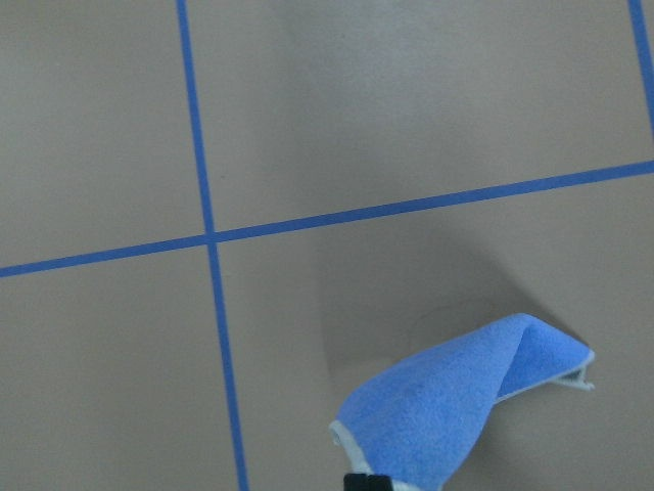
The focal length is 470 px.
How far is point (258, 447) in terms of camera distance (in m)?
0.445

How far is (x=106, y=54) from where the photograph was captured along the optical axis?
484 mm

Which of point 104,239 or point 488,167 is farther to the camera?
point 104,239

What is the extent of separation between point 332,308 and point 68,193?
0.983 ft

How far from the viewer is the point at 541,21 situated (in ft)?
1.330

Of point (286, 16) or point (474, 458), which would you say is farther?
point (286, 16)

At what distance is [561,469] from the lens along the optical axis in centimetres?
39.4

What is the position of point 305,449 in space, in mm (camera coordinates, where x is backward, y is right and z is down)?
(-436, -21, 190)

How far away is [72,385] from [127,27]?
1.215 feet

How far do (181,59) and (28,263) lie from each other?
0.876ft

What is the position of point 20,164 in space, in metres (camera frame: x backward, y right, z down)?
(-0.501, -0.327, -0.085)

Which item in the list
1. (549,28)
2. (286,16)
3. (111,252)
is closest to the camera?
(549,28)

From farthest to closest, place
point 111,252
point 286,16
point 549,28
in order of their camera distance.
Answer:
point 111,252 → point 286,16 → point 549,28

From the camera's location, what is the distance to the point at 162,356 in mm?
466

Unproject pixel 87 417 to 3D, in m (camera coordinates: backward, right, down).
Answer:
(-0.480, -0.245, 0.177)

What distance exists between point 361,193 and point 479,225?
10.8 cm

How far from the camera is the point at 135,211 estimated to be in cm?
47.5

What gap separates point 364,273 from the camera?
1.410ft

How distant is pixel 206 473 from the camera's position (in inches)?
17.88

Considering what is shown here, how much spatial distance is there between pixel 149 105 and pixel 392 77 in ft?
0.795

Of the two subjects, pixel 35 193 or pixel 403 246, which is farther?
pixel 35 193

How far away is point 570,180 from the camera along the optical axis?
15.69 inches

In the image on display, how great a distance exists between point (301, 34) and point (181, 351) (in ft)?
1.068
